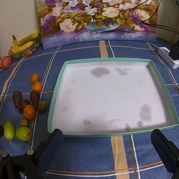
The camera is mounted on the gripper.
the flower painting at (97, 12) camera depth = 369 millimetres
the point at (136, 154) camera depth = 160 millimetres
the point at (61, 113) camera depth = 242 millimetres
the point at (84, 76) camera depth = 309 millimetres
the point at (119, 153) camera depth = 169 millimetres
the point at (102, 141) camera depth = 191 millimetres
